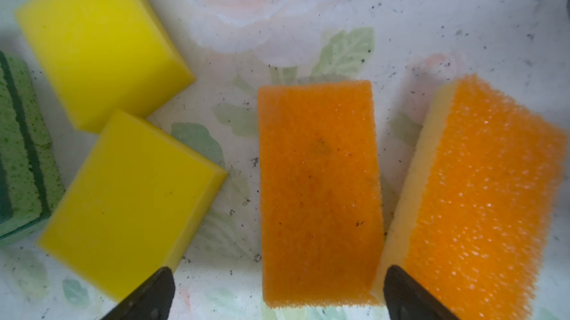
### Would pulling the orange sponge at (321, 212) toward the yellow sponge at (134, 206) mean dragging it to the right in the image?
no

### If this image were spun half a turn, would the gripper appear left of the yellow sponge at (134, 206)?
yes

